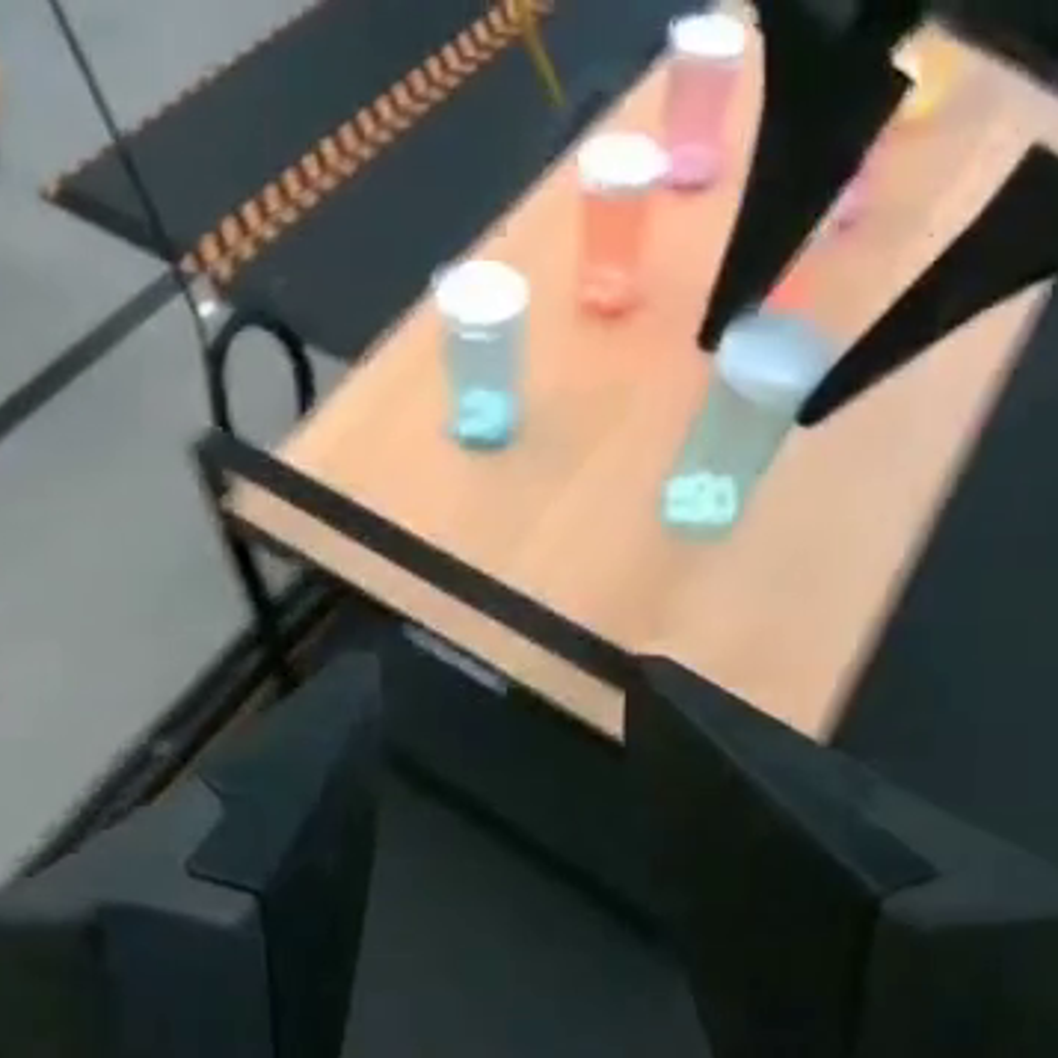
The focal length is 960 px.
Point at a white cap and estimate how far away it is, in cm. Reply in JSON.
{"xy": [481, 294], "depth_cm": 28.6}
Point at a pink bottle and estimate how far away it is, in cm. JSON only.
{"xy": [712, 57], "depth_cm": 35.5}
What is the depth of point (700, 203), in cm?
39.5
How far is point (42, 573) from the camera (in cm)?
154.9
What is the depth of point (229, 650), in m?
0.434
